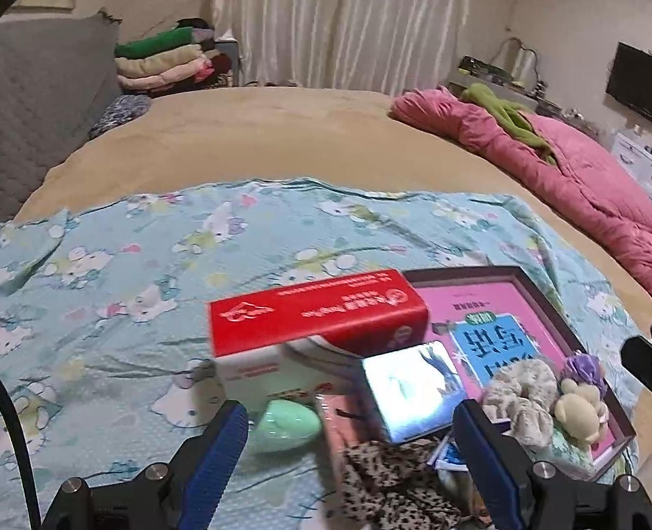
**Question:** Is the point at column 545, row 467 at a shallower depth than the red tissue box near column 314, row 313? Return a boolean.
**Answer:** True

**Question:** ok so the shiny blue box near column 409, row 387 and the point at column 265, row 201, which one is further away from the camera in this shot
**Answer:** point at column 265, row 201

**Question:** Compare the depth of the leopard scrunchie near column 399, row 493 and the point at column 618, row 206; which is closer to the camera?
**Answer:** leopard scrunchie near column 399, row 493

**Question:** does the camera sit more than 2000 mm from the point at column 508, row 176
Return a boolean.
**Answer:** False

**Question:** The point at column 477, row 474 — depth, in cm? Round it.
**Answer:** 8

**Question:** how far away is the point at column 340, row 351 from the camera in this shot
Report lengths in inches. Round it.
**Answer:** 10

